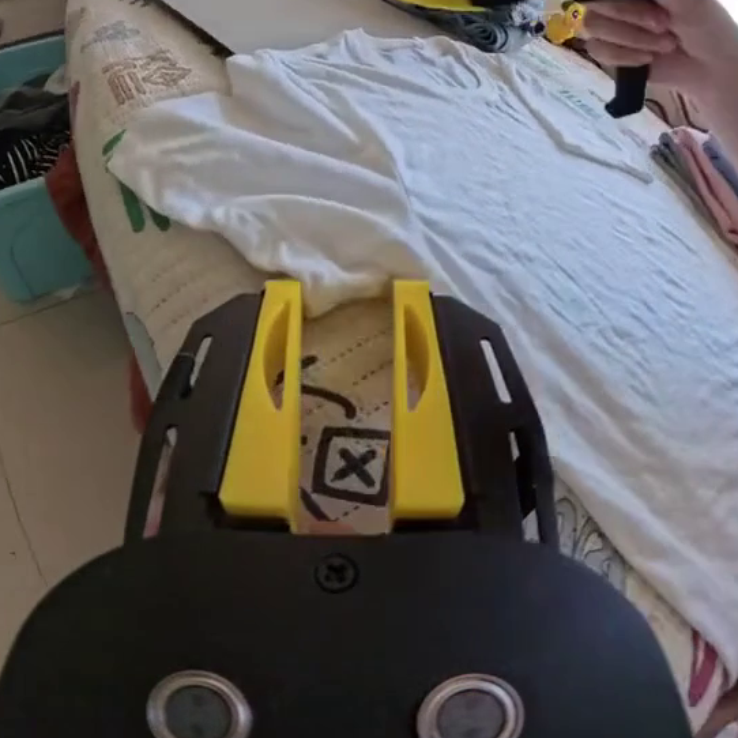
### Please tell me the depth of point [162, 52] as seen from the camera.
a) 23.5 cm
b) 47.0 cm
a

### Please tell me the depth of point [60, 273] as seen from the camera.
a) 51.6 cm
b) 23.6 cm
a

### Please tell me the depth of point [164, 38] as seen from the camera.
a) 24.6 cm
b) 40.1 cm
a

